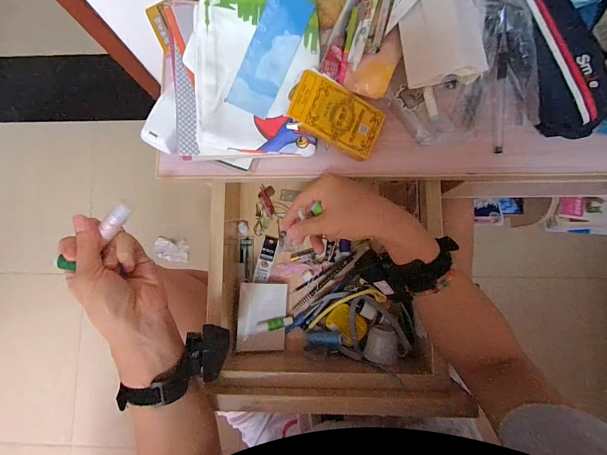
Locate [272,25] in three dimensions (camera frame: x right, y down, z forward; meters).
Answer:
(-0.035, -0.222, 0.335)

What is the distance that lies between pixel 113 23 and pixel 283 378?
2.666 feet

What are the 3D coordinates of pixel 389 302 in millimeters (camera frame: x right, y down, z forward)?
(127, 112, 453)

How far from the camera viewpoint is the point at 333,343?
0.457 meters

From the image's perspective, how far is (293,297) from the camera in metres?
0.489

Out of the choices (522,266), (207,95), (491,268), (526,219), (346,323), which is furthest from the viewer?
(491,268)

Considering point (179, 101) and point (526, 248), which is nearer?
point (179, 101)

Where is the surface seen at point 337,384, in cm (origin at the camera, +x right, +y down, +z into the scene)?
(4.4, 20.2, 39.3)

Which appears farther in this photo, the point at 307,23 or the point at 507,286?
the point at 507,286

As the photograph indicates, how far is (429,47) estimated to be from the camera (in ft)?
1.081

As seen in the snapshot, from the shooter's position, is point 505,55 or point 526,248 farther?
point 526,248

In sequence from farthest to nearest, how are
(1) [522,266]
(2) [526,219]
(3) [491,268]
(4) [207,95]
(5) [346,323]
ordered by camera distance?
(3) [491,268] > (1) [522,266] > (2) [526,219] > (5) [346,323] > (4) [207,95]

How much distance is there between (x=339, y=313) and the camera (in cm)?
46.8

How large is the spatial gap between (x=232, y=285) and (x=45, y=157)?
1.249m

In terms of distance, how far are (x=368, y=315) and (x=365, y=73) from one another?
0.331m

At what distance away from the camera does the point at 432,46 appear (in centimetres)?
32.8

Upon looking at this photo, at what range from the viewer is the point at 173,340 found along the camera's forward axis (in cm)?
30.9

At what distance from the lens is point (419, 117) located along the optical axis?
13.56 inches

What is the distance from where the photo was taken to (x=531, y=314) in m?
1.219

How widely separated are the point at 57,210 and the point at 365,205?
146.7cm

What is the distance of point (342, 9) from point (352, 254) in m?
0.324

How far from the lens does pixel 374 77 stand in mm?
356

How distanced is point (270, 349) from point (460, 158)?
37.6 cm
